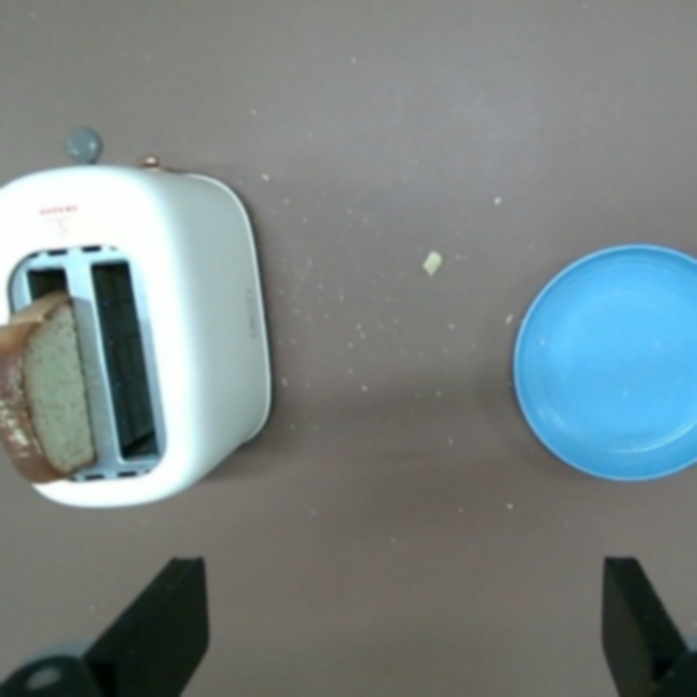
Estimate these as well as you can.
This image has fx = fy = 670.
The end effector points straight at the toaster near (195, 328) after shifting 15 cm to the left and 3 cm up.
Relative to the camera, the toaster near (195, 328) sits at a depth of 43 cm.
